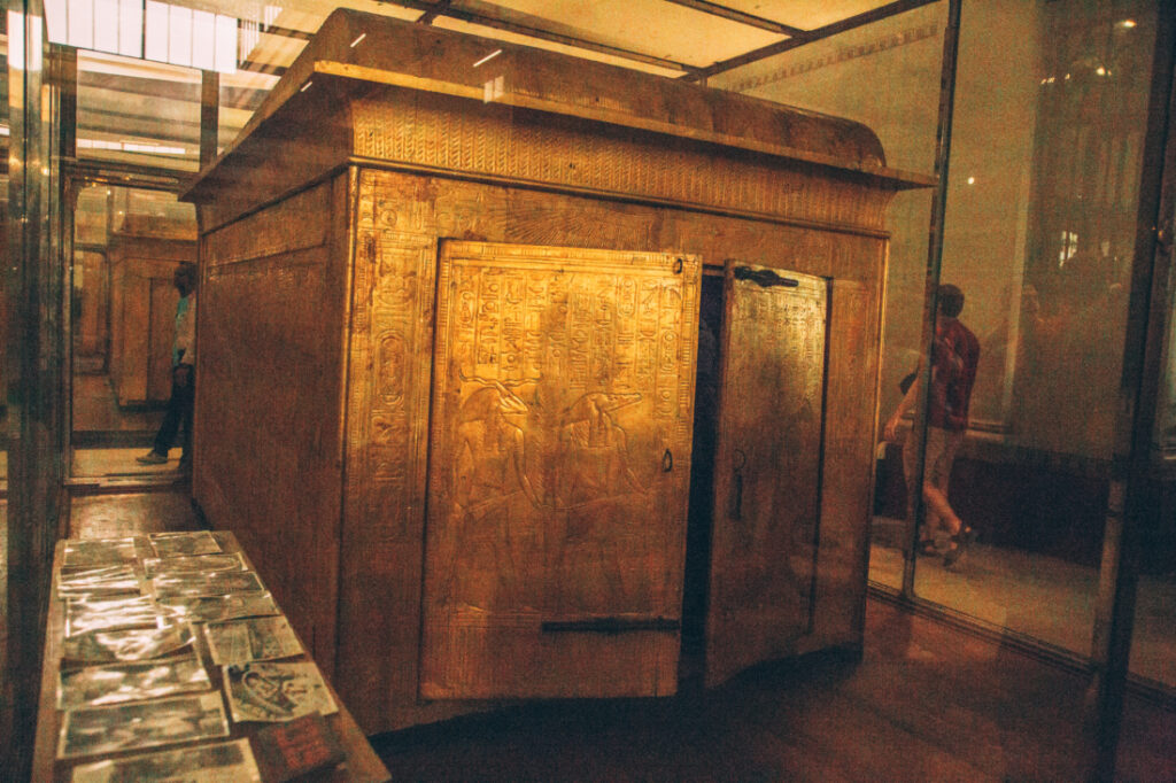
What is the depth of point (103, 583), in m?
2.23
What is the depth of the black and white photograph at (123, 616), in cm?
202.5
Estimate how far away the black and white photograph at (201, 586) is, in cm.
227.9
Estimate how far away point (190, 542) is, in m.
2.60
